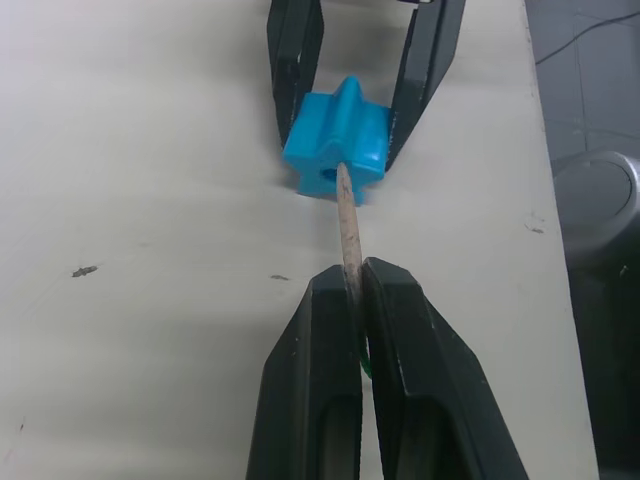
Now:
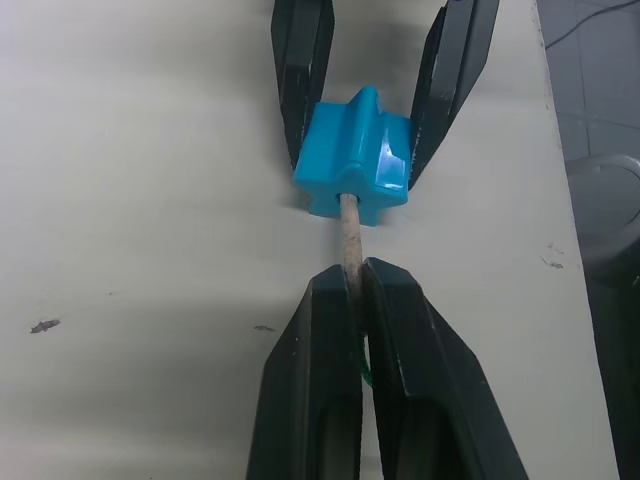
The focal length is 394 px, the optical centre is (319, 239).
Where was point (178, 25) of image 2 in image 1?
[181, 24]
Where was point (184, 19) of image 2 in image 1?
[187, 19]
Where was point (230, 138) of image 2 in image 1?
[226, 123]
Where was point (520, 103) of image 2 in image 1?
[496, 95]
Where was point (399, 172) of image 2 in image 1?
[377, 151]
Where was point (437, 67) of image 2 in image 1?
[410, 55]
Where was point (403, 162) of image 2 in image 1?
[381, 143]
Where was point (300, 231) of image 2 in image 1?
[288, 206]
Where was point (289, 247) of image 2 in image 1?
[278, 219]
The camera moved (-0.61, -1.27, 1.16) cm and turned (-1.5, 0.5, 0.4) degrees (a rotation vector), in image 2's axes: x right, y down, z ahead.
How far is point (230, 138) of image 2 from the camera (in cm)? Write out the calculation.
In image 1: (226, 123)
Lens distortion: small
With the camera's turn undone = (226, 123) rotated by (1.5, -0.5, -0.4) degrees = (221, 112)
Shift in y = 112 - 138 = -26 px
Pixels from centre = 112 - 239 = -127 px
Depth = (focal length * move down - pixels from centre * move ahead) / shift = (394 * (-1.27) - (-127) * 1.16) / (-26) = (-500.38 - (-147.32)) / (-26) = -353.06 / (-26) = 13.6 cm
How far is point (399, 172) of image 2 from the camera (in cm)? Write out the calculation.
In image 1: (377, 151)
Lens distortion: small
With the camera's turn undone = (377, 151) rotated by (1.5, -0.5, -0.4) degrees = (373, 140)
Shift in y = 140 - 172 = -32 px
Pixels from centre = 140 - 239 = -99 px
Depth = (focal length * move down - pixels from centre * move ahead) / shift = (394 * (-1.27) - (-99) * 1.16) / (-32) = (-500.38 - (-114.84)) / (-32) = -385.54 / (-32) = 12.0 cm
